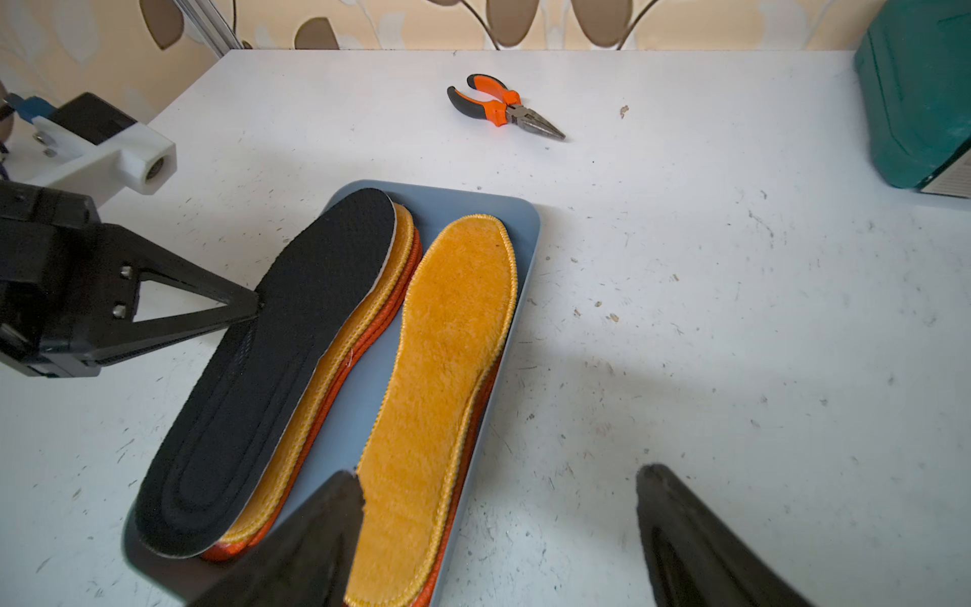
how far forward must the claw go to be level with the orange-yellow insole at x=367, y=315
14.9 cm
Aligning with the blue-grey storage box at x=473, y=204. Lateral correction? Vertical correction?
1.8 cm left; 2.7 cm up
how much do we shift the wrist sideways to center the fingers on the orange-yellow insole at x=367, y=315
9.1 cm left
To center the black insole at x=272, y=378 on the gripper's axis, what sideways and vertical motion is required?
14.7 cm left; 5.7 cm down
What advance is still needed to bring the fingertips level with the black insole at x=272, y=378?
11.4 cm
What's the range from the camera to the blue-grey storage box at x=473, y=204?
27.7 cm
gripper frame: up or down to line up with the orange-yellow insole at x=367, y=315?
down
